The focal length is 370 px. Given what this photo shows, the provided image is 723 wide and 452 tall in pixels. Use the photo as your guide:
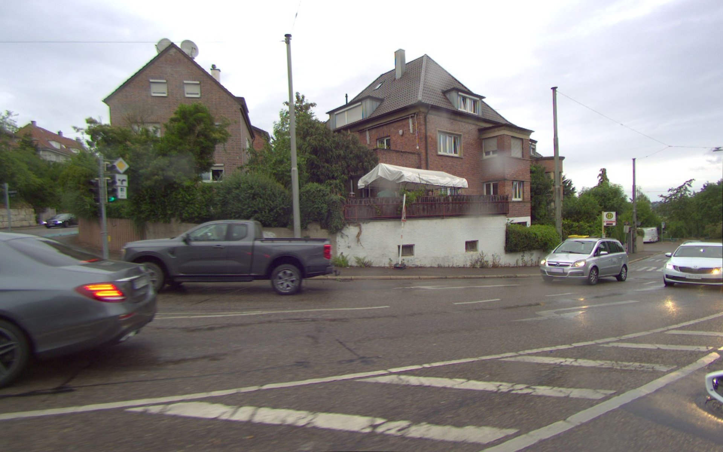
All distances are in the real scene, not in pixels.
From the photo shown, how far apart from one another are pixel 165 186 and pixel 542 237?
18137 mm

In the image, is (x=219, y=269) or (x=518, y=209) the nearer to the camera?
(x=219, y=269)

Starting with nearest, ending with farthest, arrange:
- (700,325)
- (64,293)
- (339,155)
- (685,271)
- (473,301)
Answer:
1. (64,293)
2. (700,325)
3. (473,301)
4. (685,271)
5. (339,155)

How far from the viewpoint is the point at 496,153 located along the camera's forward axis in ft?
80.2

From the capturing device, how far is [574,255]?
13.1m

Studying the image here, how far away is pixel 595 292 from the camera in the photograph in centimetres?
1081

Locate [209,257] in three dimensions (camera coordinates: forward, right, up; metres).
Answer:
(9.04, -3.77, -0.66)

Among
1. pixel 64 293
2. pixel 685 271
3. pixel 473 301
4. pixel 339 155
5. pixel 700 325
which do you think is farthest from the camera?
pixel 339 155

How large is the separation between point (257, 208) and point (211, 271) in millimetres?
6236

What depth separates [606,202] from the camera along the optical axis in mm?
32933

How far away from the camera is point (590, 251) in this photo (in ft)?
43.7

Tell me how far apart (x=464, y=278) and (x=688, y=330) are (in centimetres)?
808

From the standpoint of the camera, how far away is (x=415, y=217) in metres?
16.1

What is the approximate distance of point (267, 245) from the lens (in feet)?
30.8

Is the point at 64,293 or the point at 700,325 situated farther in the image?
the point at 700,325

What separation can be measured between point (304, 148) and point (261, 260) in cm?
1042

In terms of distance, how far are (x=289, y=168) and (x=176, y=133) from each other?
4826 mm

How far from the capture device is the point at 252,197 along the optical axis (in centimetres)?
1527

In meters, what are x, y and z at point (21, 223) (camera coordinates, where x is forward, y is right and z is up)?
(42.82, -39.60, 0.52)

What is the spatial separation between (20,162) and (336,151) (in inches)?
1720

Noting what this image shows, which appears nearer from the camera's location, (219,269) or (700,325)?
(700,325)

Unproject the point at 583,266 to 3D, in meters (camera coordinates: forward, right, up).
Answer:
(12.81, 7.59, -1.24)

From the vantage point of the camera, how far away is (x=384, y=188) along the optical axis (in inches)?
780
